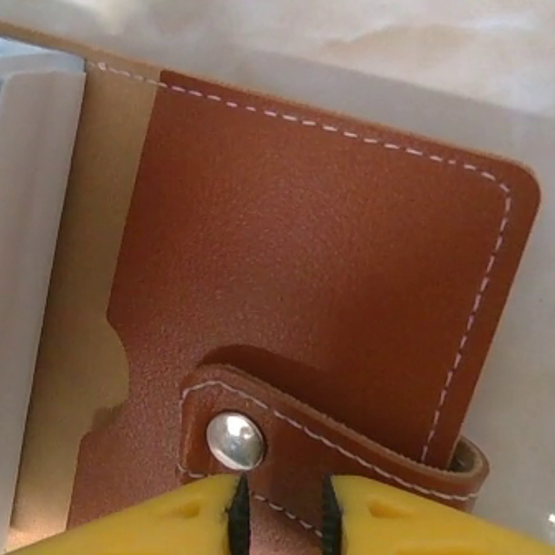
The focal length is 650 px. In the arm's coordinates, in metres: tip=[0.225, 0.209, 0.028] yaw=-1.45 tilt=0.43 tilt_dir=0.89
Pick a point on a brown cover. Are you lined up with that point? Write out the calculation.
Brown cover: at (316, 273)
Going straight down, the gripper lands at: (288, 504)
Error right in the image ≈ 0.003 m
Error up in the image ≈ 0.033 m
Image right, in the arm's axes = (cos(yaw), sin(yaw)) = (cos(-1.45), sin(-1.45)) = (0.121, -0.993)
Image up, in the arm's axes = (-sin(yaw), cos(yaw)) = (0.993, 0.121)
Move = error right × image right + error up × image up = 0.003 × (0.121, -0.993) + 0.033 × (0.993, 0.121) = (0.033, 0.001) m
Target = tip + move = (0.225, 0.209) + (0.033, 0.001) = (0.258, 0.210) m
Distance to move = √(0.033² + 0.001²) = 0.033 m
Lined up (within 0.02 m)? 0.033 ≥ 0.02, so no
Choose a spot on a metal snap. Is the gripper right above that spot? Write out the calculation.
Metal snap: at (235, 436)
Going straight down, the gripper lands at: (288, 504)
Error right in the image ≈ -0.008 m
Error up in the image ≈ 0.009 m
Image right, in the arm's axes = (cos(yaw), sin(yaw)) = (cos(-1.45), sin(-1.45)) = (0.121, -0.993)
Image up, in the arm's axes = (-sin(yaw), cos(yaw)) = (0.993, 0.121)
Move = error right × image right + error up × image up = -0.008 × (0.121, -0.993) + 0.009 × (0.993, 0.121) = (0.008, 0.009) m
Target = tip + move = (0.225, 0.209) + (0.008, 0.009) = (0.233, 0.218) m
Distance to move = √(0.008² + 0.009²) = 0.012 m
Lined up (within 0.02 m)? 0.012 < 0.02, so yes
